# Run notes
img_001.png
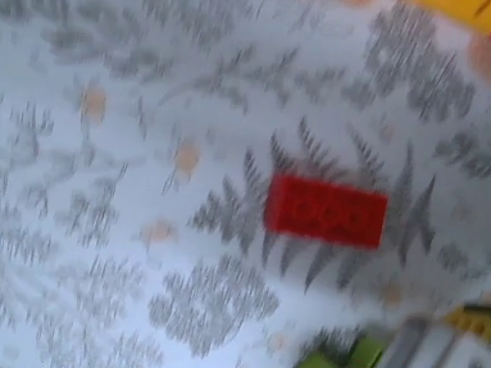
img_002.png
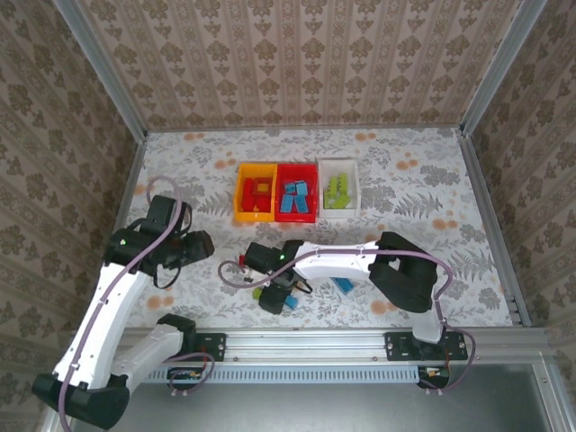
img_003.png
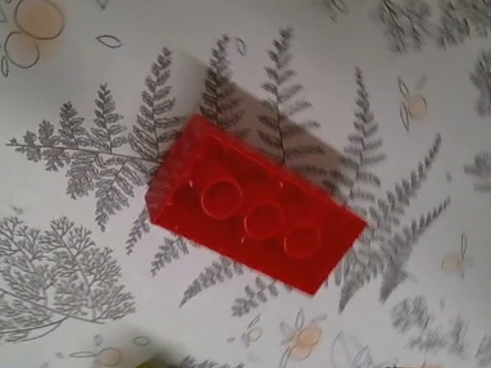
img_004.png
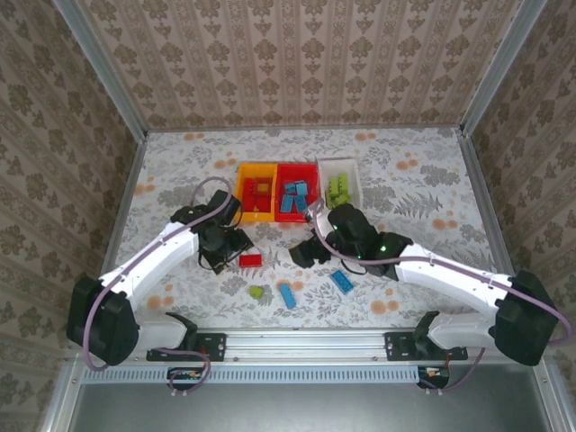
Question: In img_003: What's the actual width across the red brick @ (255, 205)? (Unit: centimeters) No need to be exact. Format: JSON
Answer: {"value_cm": 3}

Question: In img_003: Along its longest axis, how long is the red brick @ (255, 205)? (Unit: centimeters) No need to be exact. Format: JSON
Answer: {"value_cm": 7}

